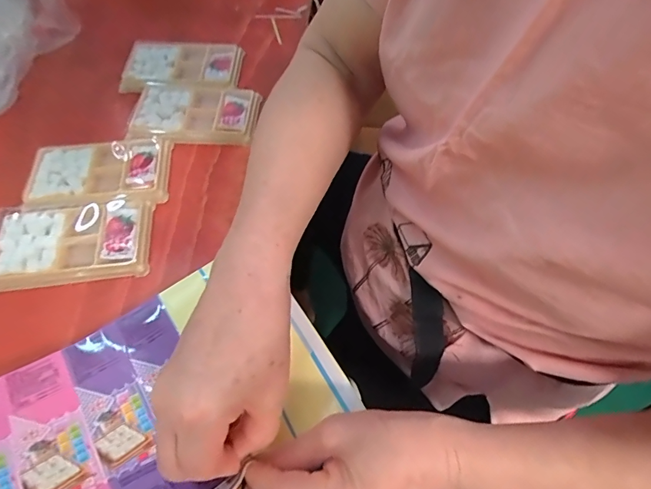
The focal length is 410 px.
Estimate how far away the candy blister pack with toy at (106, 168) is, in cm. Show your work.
Opposite edges: (29, 175), (169, 172)
Actual size ≈ 14.0 cm
Size in the image = √((169 - 29)² + (175 - 172)²) = 140 px
Distance = focal length · actual size / size in the image = 410 · 14.0 / 140 = 41.0 cm
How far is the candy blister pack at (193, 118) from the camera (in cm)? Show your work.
Opposite edges: (133, 112), (257, 118)
Actual size ≈ 13.8 cm
Size in the image = √((257 - 133)² + (118 - 112)²) = 124 px
Distance = focal length · actual size / size in the image = 410 · 13.8 / 124 = 45.6 cm
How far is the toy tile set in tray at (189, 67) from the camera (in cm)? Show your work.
Opposite edges: (124, 67), (241, 67)
Actual size ≈ 14.2 cm
Size in the image = 241 - 124 = 117 px
Distance = focal length · actual size / size in the image = 410 · 14.2 / 117 = 49.8 cm
